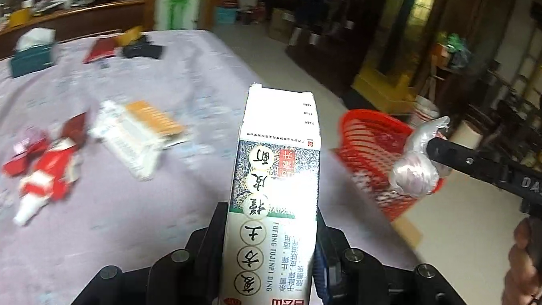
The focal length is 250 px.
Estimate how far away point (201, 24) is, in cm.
97.9
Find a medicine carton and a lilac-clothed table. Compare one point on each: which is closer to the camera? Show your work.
Medicine carton: pixel (275, 182), depth ≈ 9.3 cm
Lilac-clothed table: pixel (69, 239), depth ≈ 17.4 cm
Comparison: 9.3 < 17.4
Answer: medicine carton
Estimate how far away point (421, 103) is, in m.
1.949
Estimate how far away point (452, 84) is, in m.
2.099
